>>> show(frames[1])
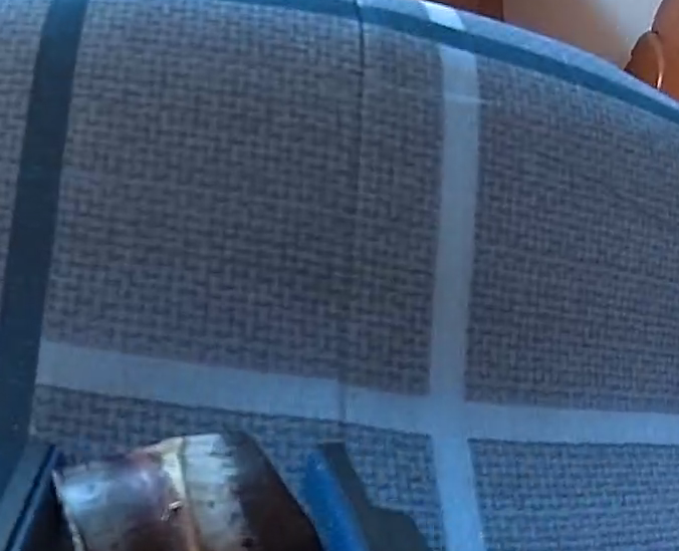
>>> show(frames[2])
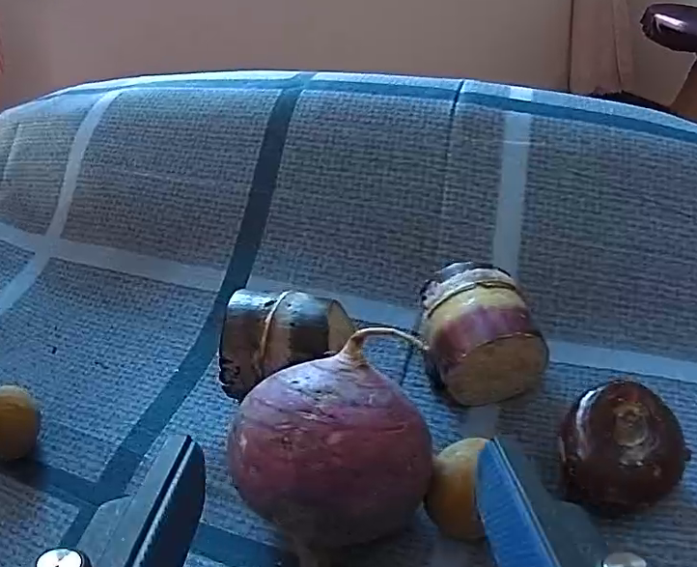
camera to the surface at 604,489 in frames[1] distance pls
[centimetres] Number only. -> 15.0
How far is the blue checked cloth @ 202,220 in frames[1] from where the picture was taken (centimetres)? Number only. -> 14.0
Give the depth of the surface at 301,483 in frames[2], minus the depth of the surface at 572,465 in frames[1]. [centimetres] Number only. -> -2.6
